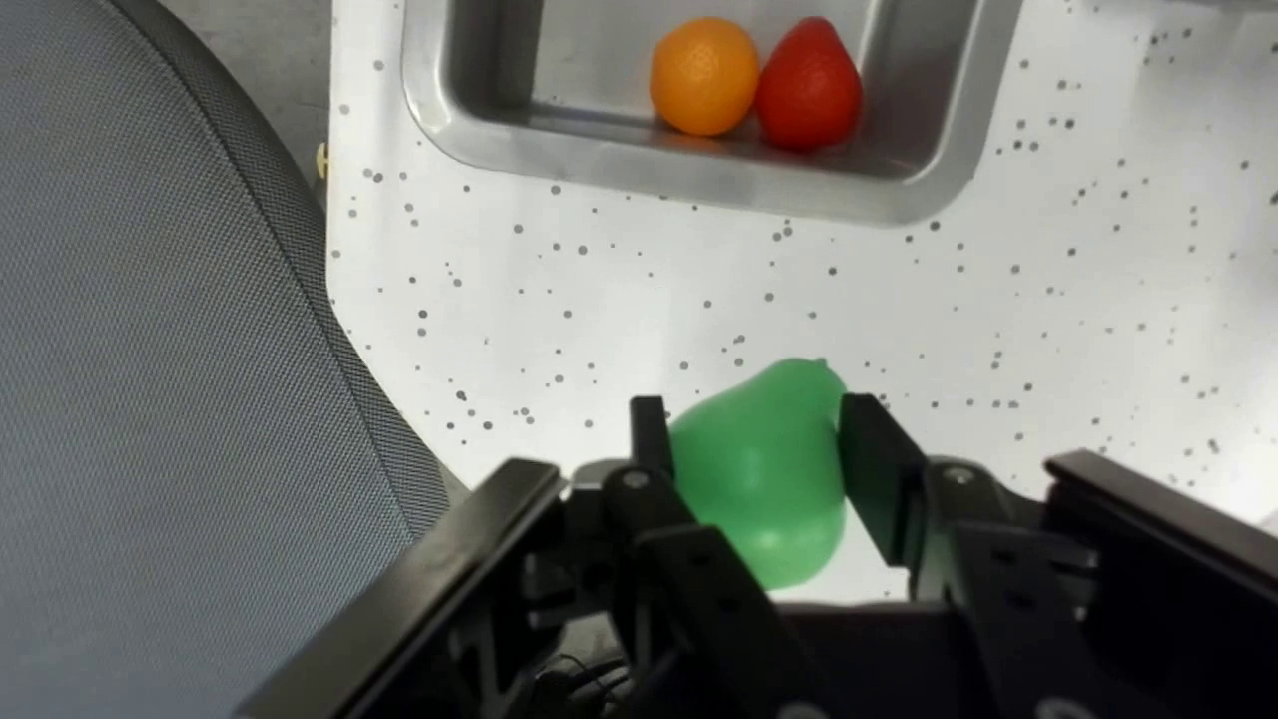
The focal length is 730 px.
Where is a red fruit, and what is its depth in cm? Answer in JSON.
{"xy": [810, 81], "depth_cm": 23.7}
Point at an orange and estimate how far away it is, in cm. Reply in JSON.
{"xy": [703, 83], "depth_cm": 24.3}
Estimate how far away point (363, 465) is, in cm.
37.8
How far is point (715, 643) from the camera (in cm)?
7.9
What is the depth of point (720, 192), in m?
0.229
